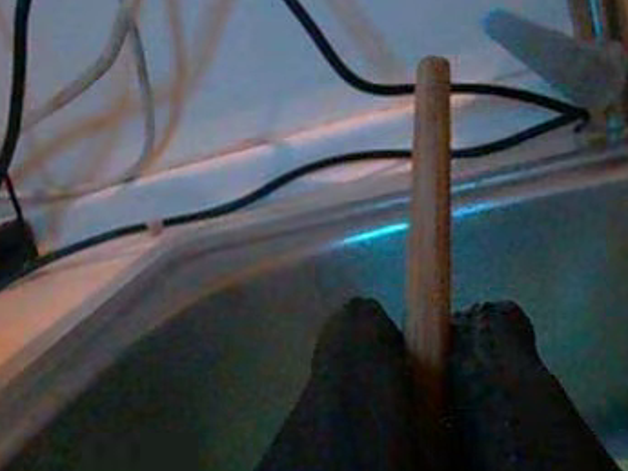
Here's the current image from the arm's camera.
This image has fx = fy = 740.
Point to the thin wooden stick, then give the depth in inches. (x=426, y=177), 4 in
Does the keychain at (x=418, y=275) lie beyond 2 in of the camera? can't see any keychain
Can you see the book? no
